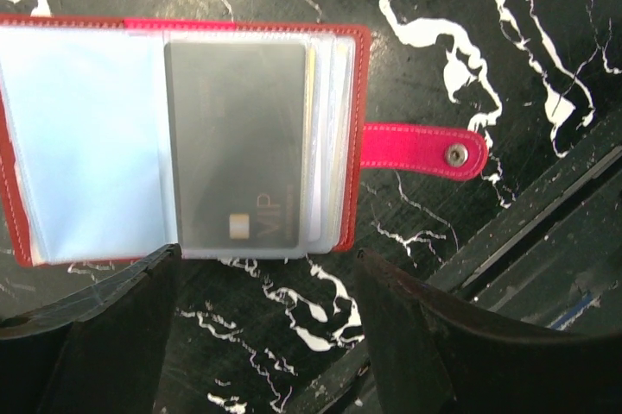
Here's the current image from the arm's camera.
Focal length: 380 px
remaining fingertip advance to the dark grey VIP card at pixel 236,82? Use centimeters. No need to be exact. About 5 centimeters.
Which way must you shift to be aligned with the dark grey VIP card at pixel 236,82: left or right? Left.
